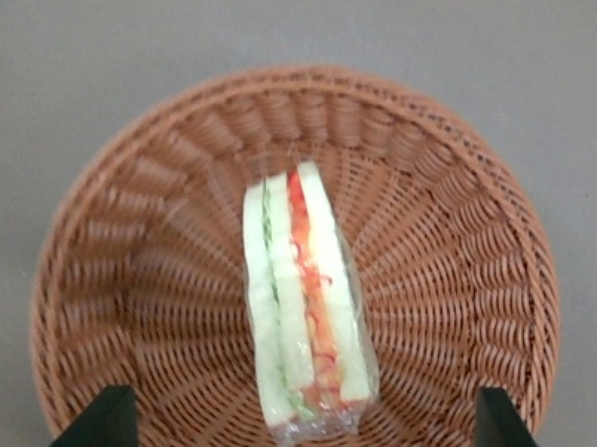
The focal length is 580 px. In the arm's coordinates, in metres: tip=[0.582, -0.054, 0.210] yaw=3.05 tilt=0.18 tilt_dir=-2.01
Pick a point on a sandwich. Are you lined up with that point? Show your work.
Sandwich: at (305, 294)
Spot straight below the gripper: (311, 332)
Error right in the image ≈ -0.002 m
Error up in the image ≈ 0.016 m
Image right, in the arm's axes = (cos(yaw), sin(yaw)) = (cos(3.05), sin(3.05)) = (-0.996, 0.091)
Image up, in the arm's axes = (-sin(yaw), cos(yaw)) = (-0.091, -0.996)
Move = error right × image right + error up × image up = -0.002 × (-0.996, 0.091) + 0.016 × (-0.091, -0.996) = (0.001, -0.016) m
Goal = tip + move = (0.582, -0.054) + (0.001, -0.016) = (0.583, -0.070) m
Length of the move = √(0.001² + (-0.016)²) = 0.016 m
Lined up (within 0.02 m)? 0.016 < 0.02, so yes
